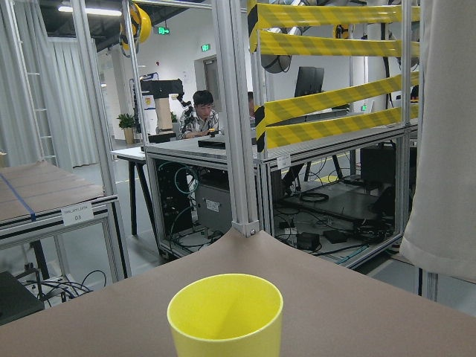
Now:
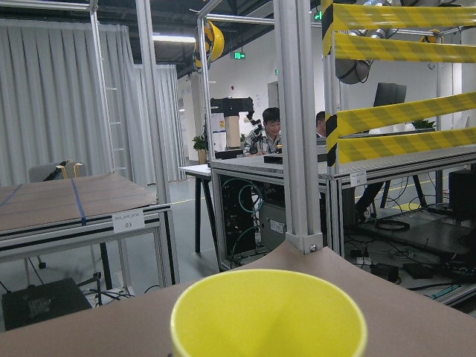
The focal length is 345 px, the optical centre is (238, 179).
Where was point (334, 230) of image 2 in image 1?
[265, 209]
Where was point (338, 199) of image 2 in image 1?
[267, 181]
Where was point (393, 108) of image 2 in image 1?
[312, 98]
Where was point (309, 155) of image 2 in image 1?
[247, 162]
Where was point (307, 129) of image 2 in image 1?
[245, 143]
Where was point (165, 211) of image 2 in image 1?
[113, 202]
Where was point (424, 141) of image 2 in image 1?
[337, 126]
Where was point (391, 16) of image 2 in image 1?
[307, 15]
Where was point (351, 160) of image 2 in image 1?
[277, 145]
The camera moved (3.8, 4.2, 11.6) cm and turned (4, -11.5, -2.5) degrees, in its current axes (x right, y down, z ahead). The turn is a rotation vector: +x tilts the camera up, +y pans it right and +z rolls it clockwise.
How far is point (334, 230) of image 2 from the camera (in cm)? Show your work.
Same point in image 1: (265, 209)
Lens distortion: small
Without the rotation = (265, 209) rotated by (-4, 11.5, 2.5) degrees = (335, 238)
Parallax in y = 238 - 230 = 8 px, too small to triangulate
Depth by eye ≈ 128.5 cm
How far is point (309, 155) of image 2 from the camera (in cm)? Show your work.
Same point in image 1: (247, 162)
Lens distortion: small
Without the rotation = (247, 162) rotated by (-4, 11.5, 2.5) degrees = (318, 188)
Parallax in y = 188 - 155 = 33 px
Pixels from centre = 188 - 179 = 9 px
Depth = (focal length · move down - pixels from centre · move ahead) / parallax = (345 · 4.2 - 9 · 11.6) / 33 = (1449 - 104.4) / 33 = 1344.6 / 33 = 40.7 cm
